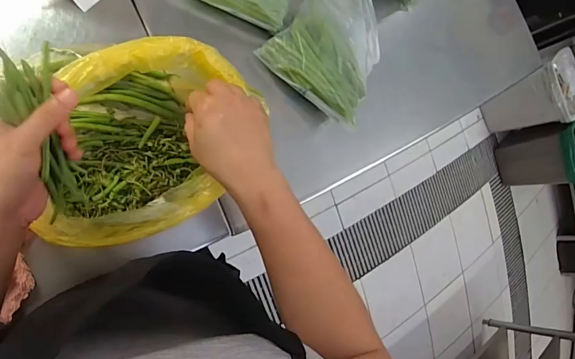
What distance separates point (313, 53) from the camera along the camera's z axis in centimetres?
47.4

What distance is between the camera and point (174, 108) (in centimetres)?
42.1

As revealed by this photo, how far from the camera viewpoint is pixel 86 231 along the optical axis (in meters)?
0.33

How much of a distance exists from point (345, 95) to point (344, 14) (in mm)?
114

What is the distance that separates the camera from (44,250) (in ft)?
1.16

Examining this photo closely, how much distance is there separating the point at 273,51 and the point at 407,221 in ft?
4.87

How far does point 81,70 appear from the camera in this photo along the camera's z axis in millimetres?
321

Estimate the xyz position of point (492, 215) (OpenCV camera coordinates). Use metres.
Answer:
(1.172, 0.191, 2.119)

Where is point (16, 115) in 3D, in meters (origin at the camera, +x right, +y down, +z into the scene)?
(-0.181, -0.045, 0.235)

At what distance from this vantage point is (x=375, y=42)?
1.712 feet

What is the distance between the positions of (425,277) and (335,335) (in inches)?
62.36

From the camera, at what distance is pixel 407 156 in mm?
1812

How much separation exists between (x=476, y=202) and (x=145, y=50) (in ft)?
6.81

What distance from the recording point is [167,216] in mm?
373

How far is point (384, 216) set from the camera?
1739 millimetres

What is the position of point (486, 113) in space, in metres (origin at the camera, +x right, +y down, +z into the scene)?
(1.212, -0.369, 2.242)
